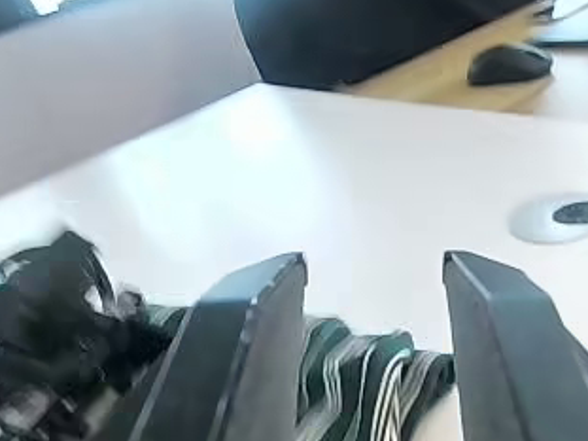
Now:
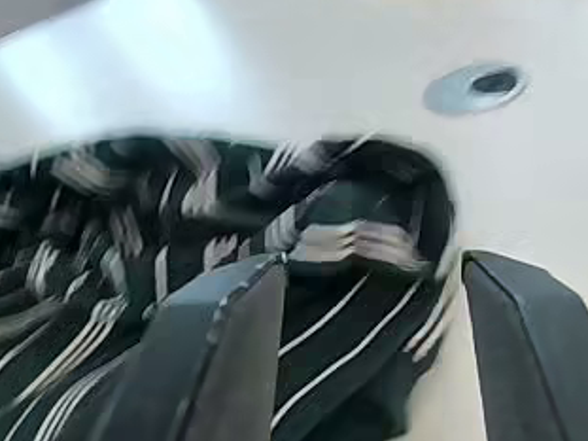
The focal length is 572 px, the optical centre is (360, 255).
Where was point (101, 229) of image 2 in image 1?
hidden
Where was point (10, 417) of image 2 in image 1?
out of view
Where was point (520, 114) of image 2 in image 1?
out of view
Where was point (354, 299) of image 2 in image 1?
moved
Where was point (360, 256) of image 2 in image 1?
moved
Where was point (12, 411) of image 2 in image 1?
out of view
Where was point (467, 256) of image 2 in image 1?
on the gripper
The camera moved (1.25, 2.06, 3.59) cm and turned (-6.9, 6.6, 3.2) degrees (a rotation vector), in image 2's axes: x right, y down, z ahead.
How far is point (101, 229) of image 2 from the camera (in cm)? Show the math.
In image 1: hidden, so can't triangulate
Estimated depth ≈ 27.2 cm
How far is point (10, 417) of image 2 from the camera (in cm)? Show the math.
In image 1: out of view, so can't triangulate
Estimated depth ≈ 21.5 cm
